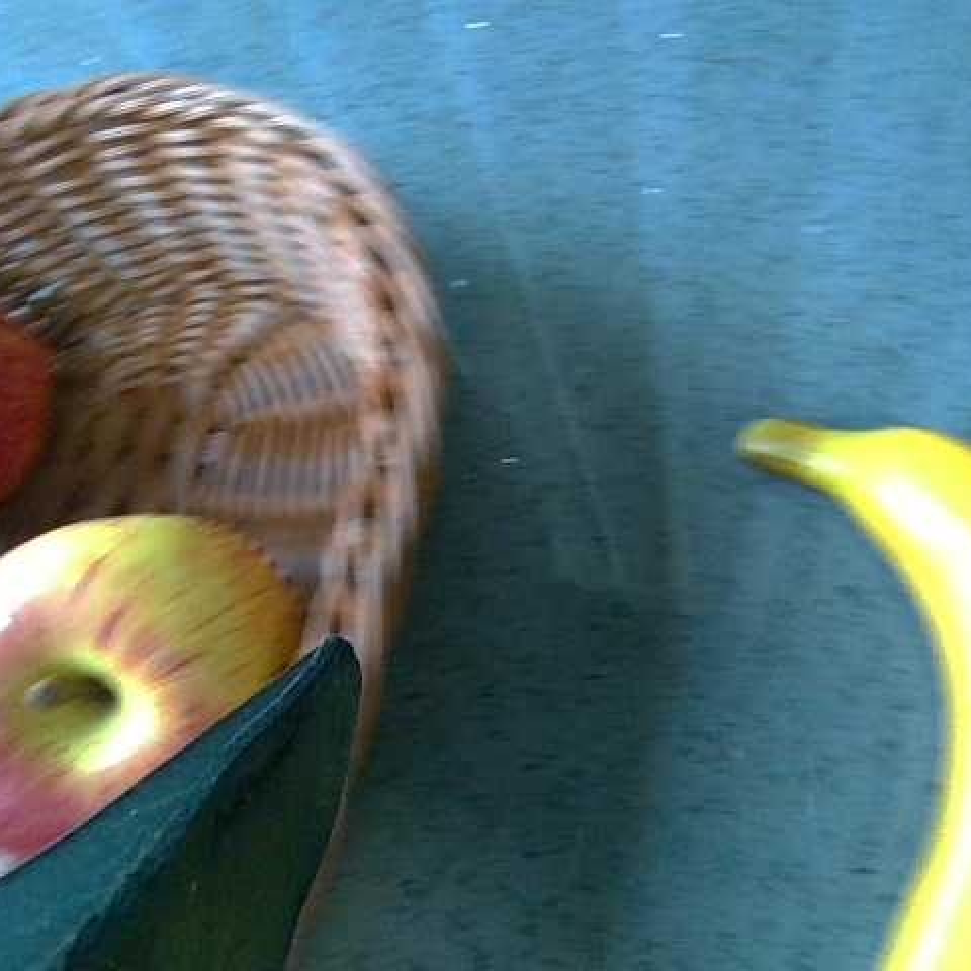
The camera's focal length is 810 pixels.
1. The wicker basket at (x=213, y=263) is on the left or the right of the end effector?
left
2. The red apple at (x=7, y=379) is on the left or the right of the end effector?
left
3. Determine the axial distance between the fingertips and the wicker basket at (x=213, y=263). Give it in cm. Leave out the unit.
20.6
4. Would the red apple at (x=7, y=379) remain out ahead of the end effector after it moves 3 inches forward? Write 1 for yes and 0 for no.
1
